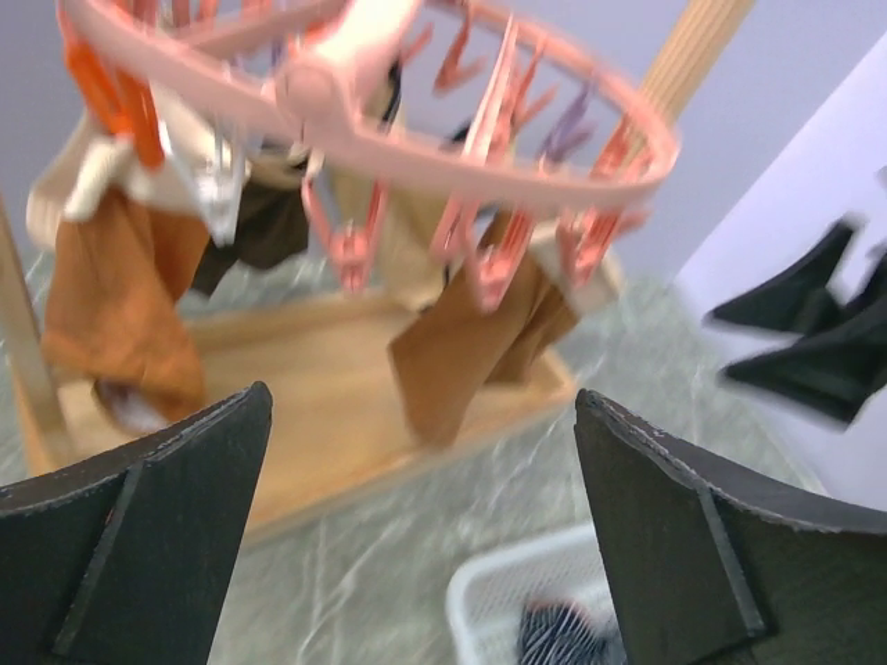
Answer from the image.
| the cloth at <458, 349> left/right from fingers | right 0.6 inches |
